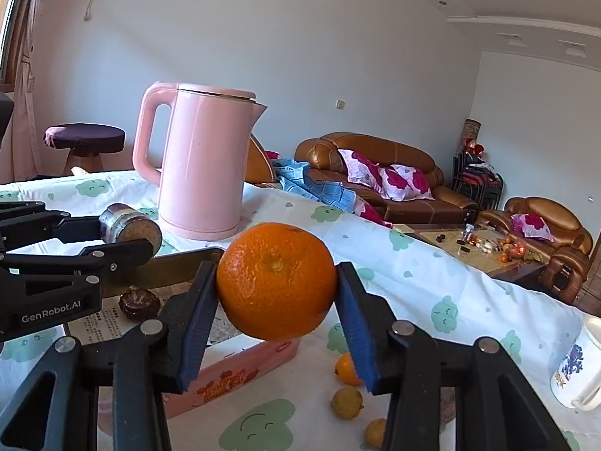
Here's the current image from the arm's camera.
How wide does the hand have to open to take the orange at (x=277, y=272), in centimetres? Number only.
4.3
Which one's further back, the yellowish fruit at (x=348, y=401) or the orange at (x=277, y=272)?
yellowish fruit
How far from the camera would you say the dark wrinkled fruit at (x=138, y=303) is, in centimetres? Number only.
25.0
